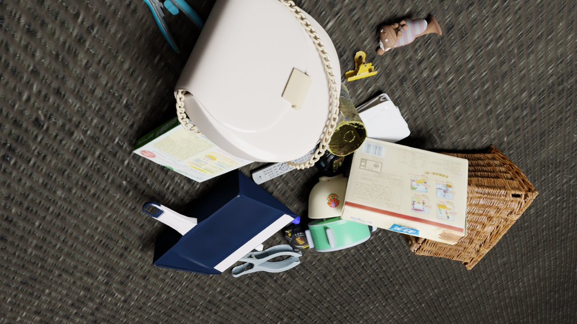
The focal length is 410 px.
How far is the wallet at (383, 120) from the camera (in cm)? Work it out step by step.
Edge pixels: (371, 99), (395, 142)
Real size ≈ 9.2 cm
Size in pixels = √((395 - 371)² + (142 - 99)²) = 49 px
Distance from the camera = focal length × real size / size in pixels = 410 × 9.2 / 49 = 77.0 cm
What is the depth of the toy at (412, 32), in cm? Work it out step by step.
Edge pixels: (376, 49), (440, 27)
Real size ≈ 10.6 cm
Size in pixels = √((440 - 376)² + (49 - 27)²) = 68 px
Distance from the camera = focal length × real size / size in pixels = 410 × 10.6 / 68 = 63.9 cm
